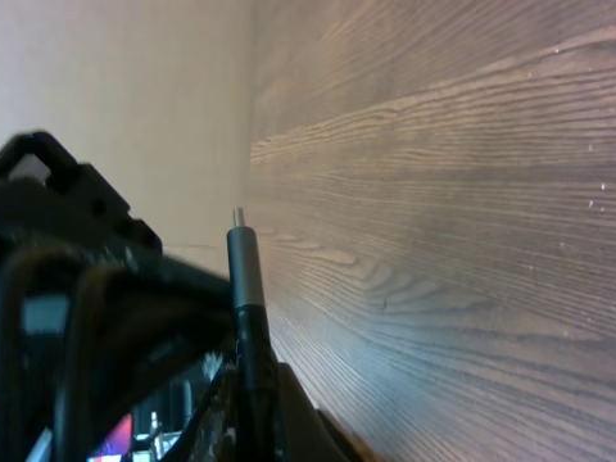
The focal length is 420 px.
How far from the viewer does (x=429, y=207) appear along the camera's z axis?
360 millimetres

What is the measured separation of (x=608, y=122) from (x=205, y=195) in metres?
0.732

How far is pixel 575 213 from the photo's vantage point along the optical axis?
0.249 metres

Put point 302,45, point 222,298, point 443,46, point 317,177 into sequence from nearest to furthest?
point 222,298 < point 443,46 < point 317,177 < point 302,45

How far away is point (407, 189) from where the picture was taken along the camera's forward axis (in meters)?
0.388

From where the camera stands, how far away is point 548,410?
0.849 ft

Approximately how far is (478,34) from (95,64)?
0.710 meters

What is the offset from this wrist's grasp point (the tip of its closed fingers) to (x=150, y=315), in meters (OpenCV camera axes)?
(-0.029, -0.014, 0.005)

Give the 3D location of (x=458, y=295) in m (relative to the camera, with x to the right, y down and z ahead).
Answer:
(0.113, 0.049, 0.327)

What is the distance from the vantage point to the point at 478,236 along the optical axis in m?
0.312

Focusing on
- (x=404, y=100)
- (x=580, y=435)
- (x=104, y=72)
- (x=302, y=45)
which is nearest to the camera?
(x=580, y=435)

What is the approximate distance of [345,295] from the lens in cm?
48.2

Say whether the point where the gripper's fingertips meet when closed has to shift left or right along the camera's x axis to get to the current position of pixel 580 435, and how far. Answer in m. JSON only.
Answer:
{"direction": "right", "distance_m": 0.158}

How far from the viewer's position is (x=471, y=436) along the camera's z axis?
1.019ft

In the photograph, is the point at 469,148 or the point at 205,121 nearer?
the point at 469,148

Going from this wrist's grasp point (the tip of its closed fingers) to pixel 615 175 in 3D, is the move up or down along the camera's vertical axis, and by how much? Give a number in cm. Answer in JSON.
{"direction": "up", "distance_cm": 6.3}

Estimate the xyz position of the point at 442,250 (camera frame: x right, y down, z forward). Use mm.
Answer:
(106, 16, 344)

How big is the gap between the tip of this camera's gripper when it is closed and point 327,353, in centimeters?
44.0

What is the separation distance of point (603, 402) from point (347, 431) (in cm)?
29.4

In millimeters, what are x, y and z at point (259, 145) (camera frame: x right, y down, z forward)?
(-96, -167, 812)

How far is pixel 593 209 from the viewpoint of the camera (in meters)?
0.240

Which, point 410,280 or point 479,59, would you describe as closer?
point 479,59

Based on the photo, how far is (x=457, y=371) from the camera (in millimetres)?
325

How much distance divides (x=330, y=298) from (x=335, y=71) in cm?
28.3

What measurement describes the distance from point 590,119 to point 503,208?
0.072 metres

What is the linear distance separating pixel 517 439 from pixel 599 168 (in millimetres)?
172

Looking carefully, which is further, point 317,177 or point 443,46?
point 317,177
